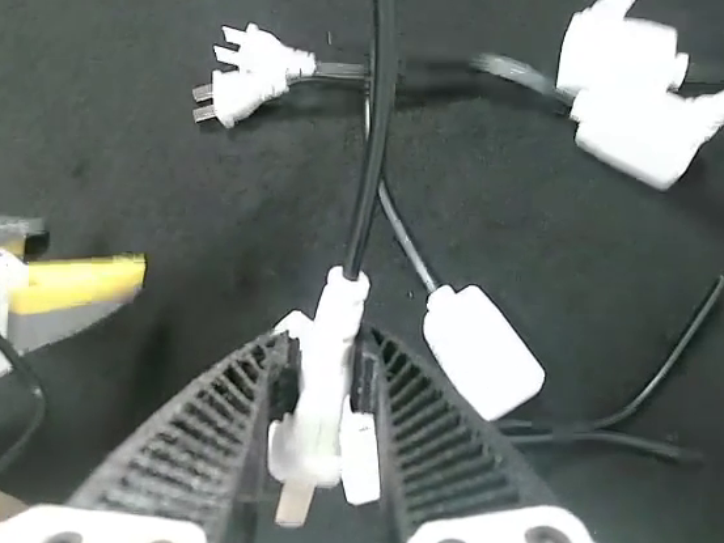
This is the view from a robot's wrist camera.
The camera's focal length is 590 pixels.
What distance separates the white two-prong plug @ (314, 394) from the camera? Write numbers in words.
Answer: thirteen centimetres
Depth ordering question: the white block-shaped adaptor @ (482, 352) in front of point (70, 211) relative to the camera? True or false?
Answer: true
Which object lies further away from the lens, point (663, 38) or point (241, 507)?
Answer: point (663, 38)
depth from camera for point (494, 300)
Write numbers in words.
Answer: twenty-six centimetres
